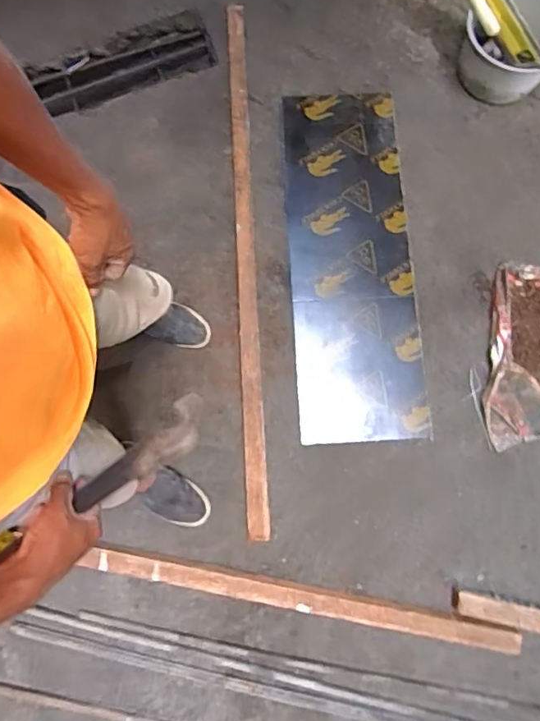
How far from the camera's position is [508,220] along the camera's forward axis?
142.6cm

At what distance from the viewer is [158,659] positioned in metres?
1.306

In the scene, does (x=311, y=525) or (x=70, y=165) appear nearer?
(x=70, y=165)

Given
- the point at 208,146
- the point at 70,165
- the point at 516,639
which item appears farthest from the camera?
the point at 208,146

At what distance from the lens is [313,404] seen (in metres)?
1.352

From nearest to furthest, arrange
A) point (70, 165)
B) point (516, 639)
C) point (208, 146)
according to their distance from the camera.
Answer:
point (70, 165) → point (516, 639) → point (208, 146)

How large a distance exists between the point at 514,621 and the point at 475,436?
1.280 feet

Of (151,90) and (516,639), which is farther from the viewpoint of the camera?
(151,90)

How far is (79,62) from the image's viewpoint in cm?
148.5

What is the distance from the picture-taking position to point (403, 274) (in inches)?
54.51

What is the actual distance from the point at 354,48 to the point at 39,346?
1.461 m

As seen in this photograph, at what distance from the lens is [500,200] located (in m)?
1.429

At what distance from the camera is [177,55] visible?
1509 millimetres

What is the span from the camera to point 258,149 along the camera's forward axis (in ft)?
4.670

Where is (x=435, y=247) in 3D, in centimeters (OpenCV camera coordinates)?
(44.2, -31.6, 139.7)

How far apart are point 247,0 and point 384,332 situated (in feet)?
3.528

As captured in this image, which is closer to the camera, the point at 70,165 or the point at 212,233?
the point at 70,165

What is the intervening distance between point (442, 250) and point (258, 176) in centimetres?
53.7

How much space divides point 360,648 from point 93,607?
61.3 centimetres

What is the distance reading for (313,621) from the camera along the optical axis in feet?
4.356

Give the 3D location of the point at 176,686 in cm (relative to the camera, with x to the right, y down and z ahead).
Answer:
(-20.8, 70.2, 130.6)

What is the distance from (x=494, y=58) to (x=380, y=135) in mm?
340

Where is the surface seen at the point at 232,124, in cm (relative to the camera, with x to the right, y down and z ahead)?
(-10.2, -66.4, 139.9)
